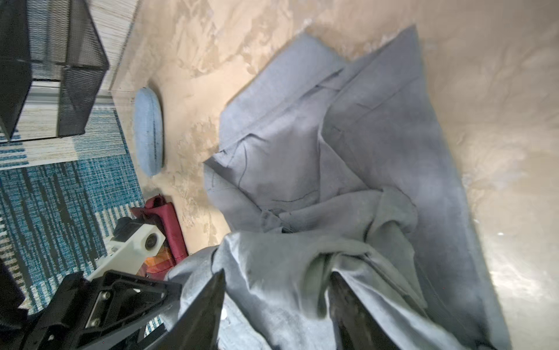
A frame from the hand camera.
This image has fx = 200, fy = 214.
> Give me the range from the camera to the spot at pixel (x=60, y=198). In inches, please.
19.7 in
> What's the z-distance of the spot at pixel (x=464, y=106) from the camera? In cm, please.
11.5 cm
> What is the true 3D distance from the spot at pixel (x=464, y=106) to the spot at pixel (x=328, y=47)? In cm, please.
9.7 cm
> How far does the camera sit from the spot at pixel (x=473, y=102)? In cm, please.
11.2 cm
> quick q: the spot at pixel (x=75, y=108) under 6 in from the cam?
nope
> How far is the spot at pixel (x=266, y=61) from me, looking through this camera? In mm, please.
195 mm
